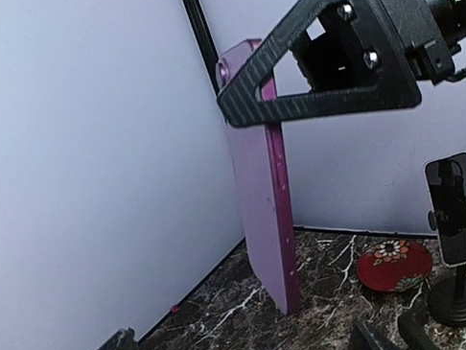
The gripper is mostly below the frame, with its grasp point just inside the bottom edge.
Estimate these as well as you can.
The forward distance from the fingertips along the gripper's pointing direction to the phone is 25.0 cm.
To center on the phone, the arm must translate right.
